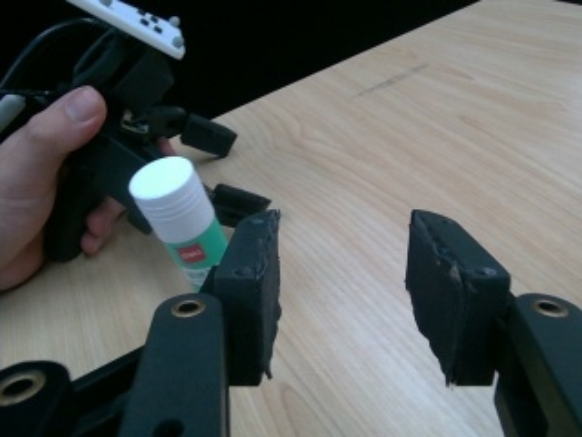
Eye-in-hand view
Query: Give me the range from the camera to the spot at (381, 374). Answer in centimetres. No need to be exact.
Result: It's about 18 cm away.
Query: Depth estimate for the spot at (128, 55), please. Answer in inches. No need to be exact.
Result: Around 8 in.
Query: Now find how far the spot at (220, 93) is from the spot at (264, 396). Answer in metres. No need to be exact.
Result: I get 0.67 m.
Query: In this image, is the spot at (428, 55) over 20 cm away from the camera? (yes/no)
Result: yes
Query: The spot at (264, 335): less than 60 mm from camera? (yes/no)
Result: no
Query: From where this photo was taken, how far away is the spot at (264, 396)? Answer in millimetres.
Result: 184 mm from the camera.
